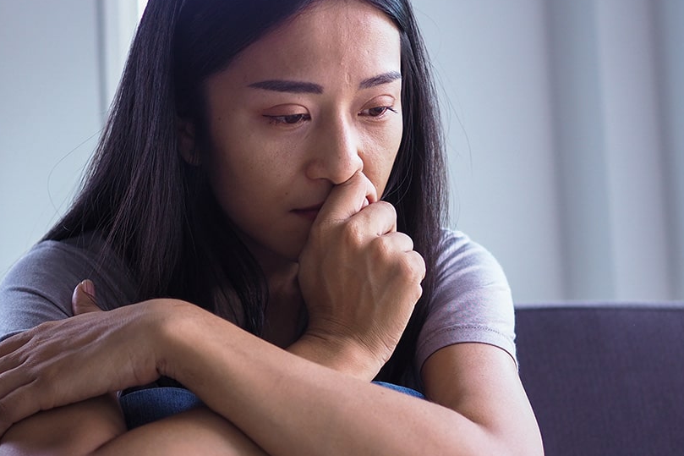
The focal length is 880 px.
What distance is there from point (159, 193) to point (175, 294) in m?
0.12

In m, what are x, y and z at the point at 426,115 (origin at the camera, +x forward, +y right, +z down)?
(1.15, 0.11, -0.15)

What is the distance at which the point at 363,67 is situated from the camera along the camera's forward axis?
0.96 metres

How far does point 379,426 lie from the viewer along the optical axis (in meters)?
0.74

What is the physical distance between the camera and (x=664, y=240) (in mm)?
2333

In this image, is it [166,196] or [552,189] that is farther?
[552,189]

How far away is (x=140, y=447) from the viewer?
71 cm

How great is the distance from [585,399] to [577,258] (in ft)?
3.96

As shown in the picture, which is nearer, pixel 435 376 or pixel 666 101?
pixel 435 376

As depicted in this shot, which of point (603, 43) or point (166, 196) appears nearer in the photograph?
point (166, 196)

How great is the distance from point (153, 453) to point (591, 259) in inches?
74.3

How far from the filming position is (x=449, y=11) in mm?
2457

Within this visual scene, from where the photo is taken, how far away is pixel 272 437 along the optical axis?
2.37 feet

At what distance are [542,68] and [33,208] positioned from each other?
1.43 m

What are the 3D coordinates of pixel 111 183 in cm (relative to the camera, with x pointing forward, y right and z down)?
(106, -28, -5)

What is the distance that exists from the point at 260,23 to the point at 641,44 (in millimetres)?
1687

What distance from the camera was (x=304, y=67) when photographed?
94cm

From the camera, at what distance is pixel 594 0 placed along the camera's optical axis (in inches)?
91.6

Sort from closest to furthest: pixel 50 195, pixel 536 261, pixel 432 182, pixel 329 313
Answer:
pixel 329 313, pixel 432 182, pixel 50 195, pixel 536 261

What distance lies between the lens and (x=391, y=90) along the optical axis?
39.1 inches

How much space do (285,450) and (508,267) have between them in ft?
5.87

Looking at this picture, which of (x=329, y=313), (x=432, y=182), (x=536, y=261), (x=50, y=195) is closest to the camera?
(x=329, y=313)

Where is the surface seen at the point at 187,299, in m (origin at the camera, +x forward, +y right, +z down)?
(1.07, -0.19, 0.09)
